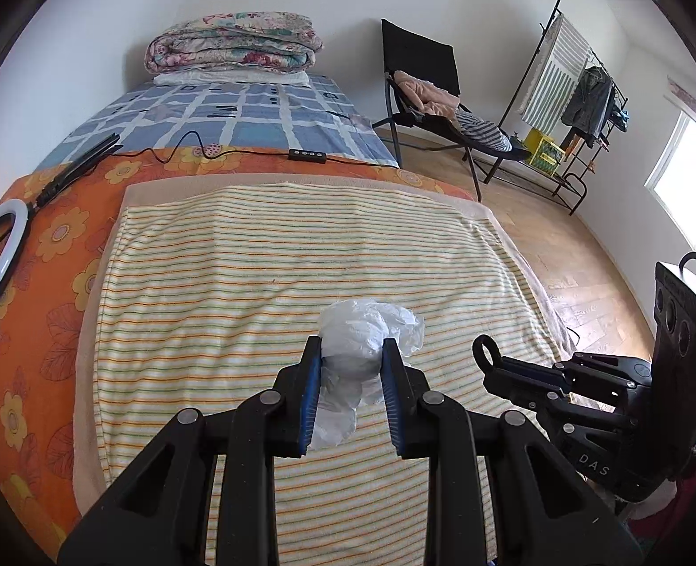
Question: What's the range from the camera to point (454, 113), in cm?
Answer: 102.1 cm

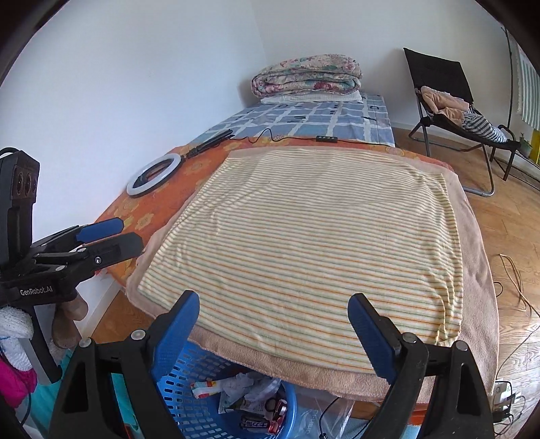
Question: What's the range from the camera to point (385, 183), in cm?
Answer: 39.5 cm

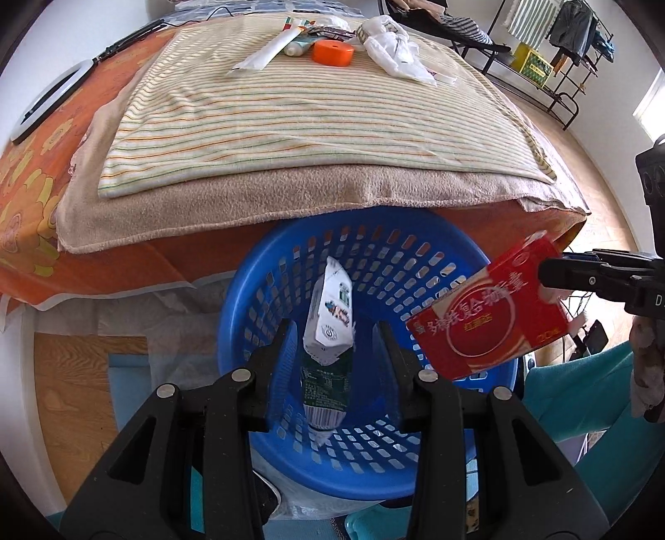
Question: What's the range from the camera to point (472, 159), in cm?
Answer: 19.1 cm

